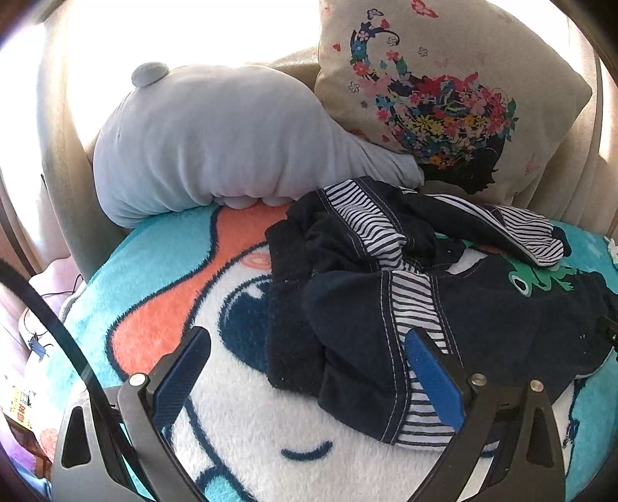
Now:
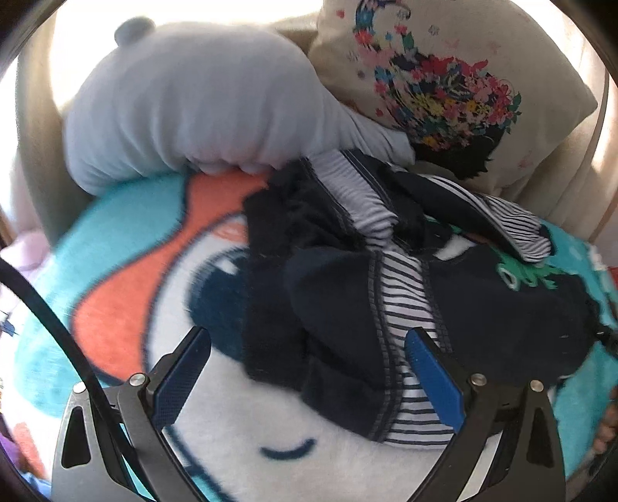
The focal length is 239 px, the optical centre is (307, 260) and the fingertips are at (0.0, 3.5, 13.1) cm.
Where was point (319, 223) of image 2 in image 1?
[334, 249]
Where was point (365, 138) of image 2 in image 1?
[375, 164]
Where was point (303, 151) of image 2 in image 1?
[319, 183]
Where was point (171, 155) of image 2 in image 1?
[198, 192]
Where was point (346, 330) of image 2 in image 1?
[358, 341]
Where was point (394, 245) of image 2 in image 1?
[406, 264]
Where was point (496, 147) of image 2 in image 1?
[500, 157]
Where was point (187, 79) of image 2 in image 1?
[205, 121]
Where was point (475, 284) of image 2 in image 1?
[484, 294]
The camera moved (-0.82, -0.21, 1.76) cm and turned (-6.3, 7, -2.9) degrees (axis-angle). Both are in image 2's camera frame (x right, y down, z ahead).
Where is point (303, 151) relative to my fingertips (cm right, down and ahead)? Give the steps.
Same point in image 1: (319, 183)
Lens distortion: too large to triangulate
Depth by eye ≈ 22.1 cm
Right of the camera ≈ -0.4 cm
Down from the camera ≈ -10.9 cm
Offset = (right, down, depth) - fingertips = (-0.4, -10.9, 22.1) - (0.0, 3.5, 13.1) = (-0.4, -14.4, 9.0) cm
Is that point where the fingertips would close? no
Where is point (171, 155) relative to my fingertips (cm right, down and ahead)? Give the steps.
Same point in image 1: (198, 192)
Lens distortion: too large to triangulate
Depth by eye ≈ 20.3 cm
Right of the camera ≈ -14.3 cm
Down from the camera ≈ -11.0 cm
Offset = (right, down, depth) - fingertips = (-14.3, -11.0, 20.3) - (0.0, 3.5, 13.1) = (-14.3, -14.5, 7.2) cm
Is that point where the fingertips would close? no
